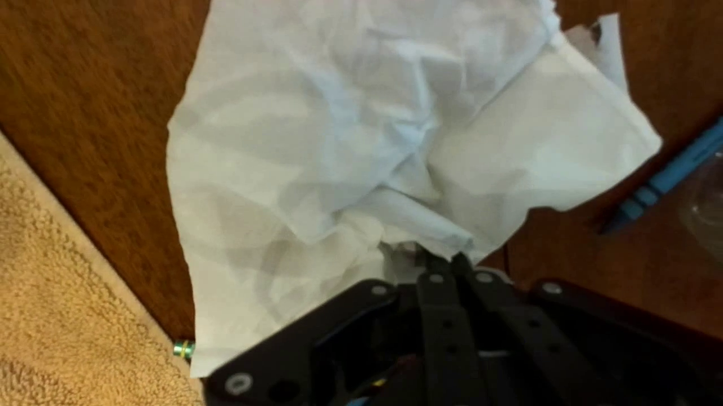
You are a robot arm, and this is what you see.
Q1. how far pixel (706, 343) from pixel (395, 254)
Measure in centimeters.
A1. 9

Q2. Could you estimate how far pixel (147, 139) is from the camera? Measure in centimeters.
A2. 14

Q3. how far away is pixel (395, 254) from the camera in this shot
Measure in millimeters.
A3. 145

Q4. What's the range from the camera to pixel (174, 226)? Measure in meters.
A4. 0.16

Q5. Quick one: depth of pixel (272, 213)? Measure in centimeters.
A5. 14

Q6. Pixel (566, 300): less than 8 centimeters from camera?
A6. no

